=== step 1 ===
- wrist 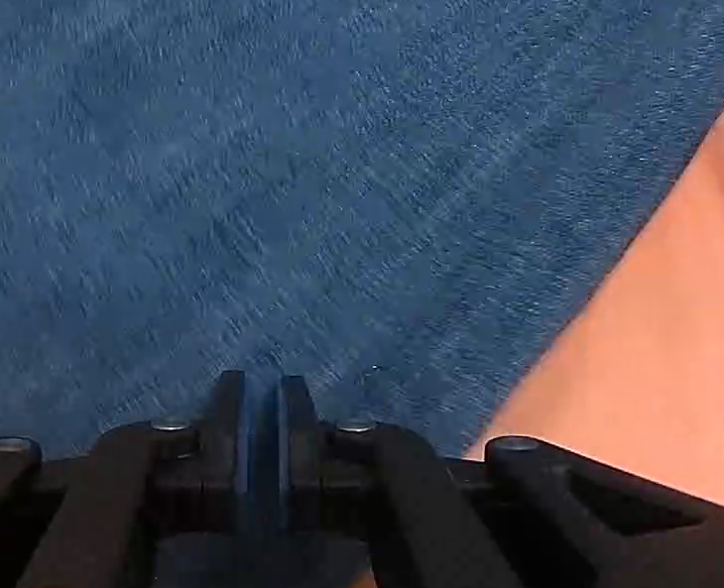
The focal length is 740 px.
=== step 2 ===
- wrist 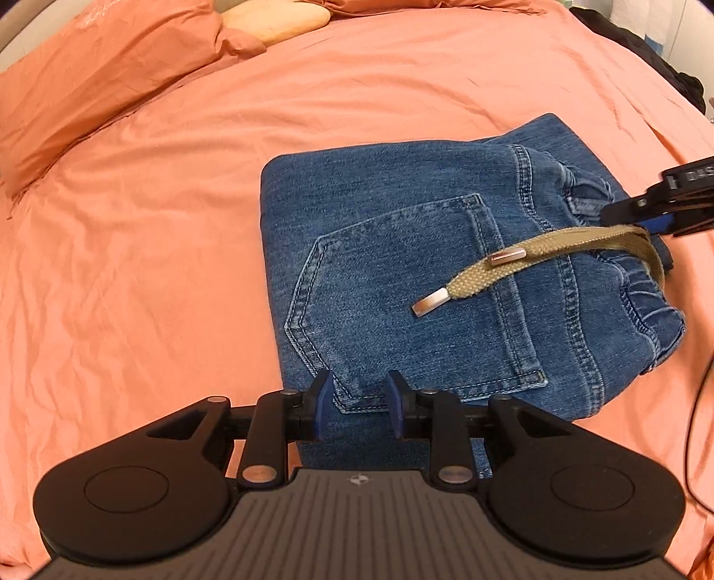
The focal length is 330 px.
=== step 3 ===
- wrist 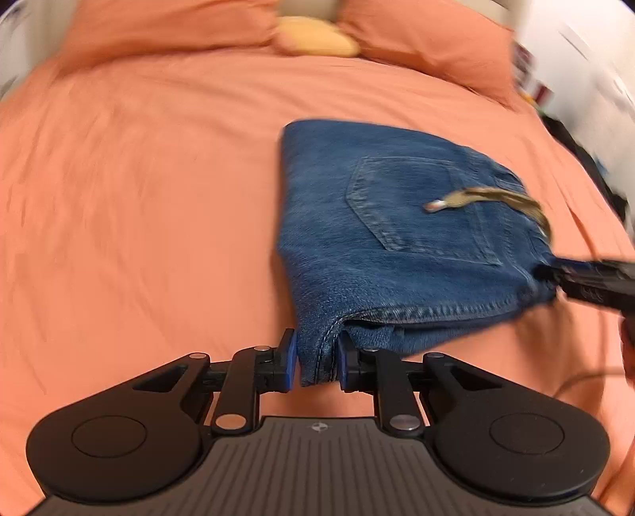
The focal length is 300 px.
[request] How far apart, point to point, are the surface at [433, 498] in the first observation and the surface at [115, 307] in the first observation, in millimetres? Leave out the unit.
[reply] 90
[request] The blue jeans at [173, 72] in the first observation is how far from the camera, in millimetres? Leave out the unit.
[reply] 170
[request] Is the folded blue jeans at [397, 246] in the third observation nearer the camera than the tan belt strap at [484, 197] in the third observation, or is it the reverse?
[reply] folded blue jeans
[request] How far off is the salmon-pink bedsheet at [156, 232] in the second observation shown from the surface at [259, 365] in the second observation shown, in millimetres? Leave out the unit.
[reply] 201
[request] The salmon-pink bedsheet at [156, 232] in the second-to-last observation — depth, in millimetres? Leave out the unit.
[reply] 292
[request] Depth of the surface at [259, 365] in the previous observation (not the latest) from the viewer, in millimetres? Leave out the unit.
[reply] 218
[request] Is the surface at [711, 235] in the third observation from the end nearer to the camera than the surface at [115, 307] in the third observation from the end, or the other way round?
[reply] surface at [115, 307] in the third observation from the end
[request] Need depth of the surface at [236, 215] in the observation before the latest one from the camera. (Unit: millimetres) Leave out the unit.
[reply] 285
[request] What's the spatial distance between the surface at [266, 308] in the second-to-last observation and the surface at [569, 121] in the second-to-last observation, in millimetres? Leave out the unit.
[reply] 423
